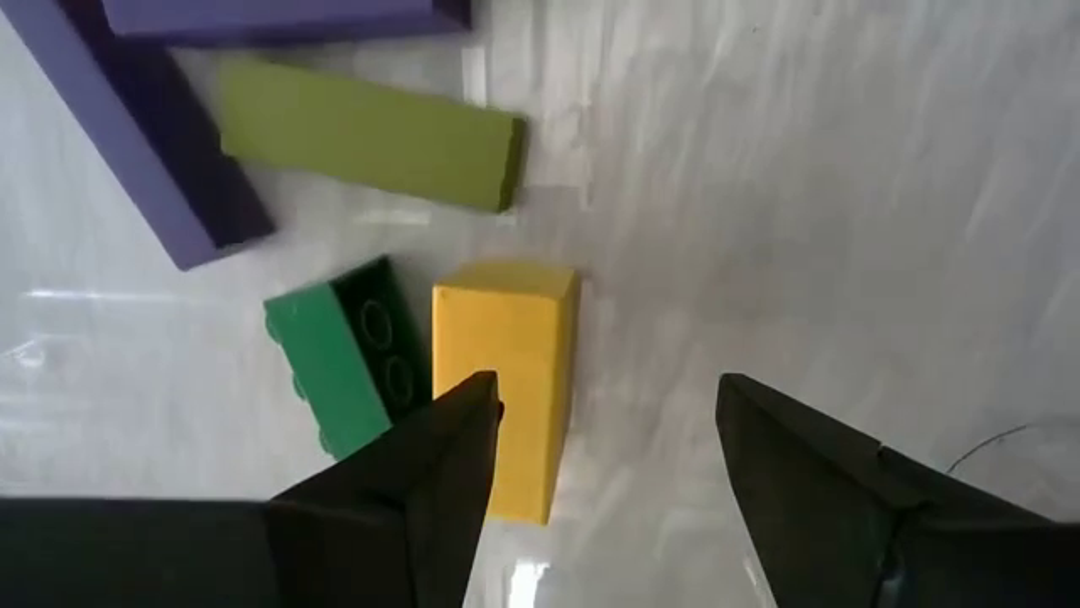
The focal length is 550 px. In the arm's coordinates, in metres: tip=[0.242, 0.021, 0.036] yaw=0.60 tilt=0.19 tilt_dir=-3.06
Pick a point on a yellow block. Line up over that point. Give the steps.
Yellow block: pixel (508, 372)
Where the gripper would land: (607, 338)
Offset right in the image ≈ -0.020 m
Offset up in the image ≈ 0.001 m
Image right, in the arm's axes = (cos(yaw), sin(yaw)) = (cos(0.60), sin(0.60)) = (0.825, 0.565)
Image up, in the arm's axes = (-sin(yaw), cos(yaw)) = (-0.565, 0.825)
Move = offset right × image right + offset up × image up = -0.020 × (0.825, 0.565) + 0.001 × (-0.565, 0.825) = (-0.017, -0.010) m
New position = tip + move = (0.242, 0.021) + (-0.017, -0.010) = (0.225, 0.011) m
Length of the move = √((-0.017)² + (-0.010)²) = 0.01972 m
Lined up before the move (within 0.02 m)? 0.01972 < 0.02, so yes
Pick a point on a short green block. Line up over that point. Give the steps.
Short green block: pixel (346, 372)
Where the gripper would land: (607, 338)
Offset right in the image ≈ -0.060 m
Offset up in the image ≈ -0.001 m
Image right, in the arm's axes = (cos(yaw), sin(yaw)) = (cos(0.60), sin(0.60)) = (0.825, 0.565)
Image up, in the arm's axes = (-sin(yaw), cos(yaw)) = (-0.565, 0.825)
Move = offset right × image right + offset up × image up = -0.060 × (0.825, 0.565) + (-0.001) × (-0.565, 0.825) = (-0.049, -0.035) m
New position = tip + move = (0.242, 0.021) + (-0.049, -0.035) = (0.193, -0.014) m
Length of the move = √((-0.049)² + (-0.035)²) = 0.060 m
Lined up before the move (within 0.02 m)? 0.060 ≥ 0.02, so no
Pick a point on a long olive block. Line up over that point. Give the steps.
Long olive block: pixel (373, 135)
Where the gripper would land: (607, 338)
Offset right in the image ≈ -0.055 m
Offset up in the image ≈ 0.054 m
Image right, in the arm's axes = (cos(yaw), sin(yaw)) = (cos(0.60), sin(0.60)) = (0.825, 0.565)
Image up, in the arm's axes = (-sin(yaw), cos(yaw)) = (-0.565, 0.825)
Move = offset right × image right + offset up × image up = -0.055 × (0.825, 0.565) + 0.054 × (-0.565, 0.825) = (-0.076, 0.013) m
New position = tip + move = (0.242, 0.021) + (-0.076, 0.013) = (0.166, 0.034) m
Length of the move = √((-0.076)² + 0.013²) = 0.077 m
Lined up before the move (within 0.02 m)? 0.077 ≥ 0.02, so no
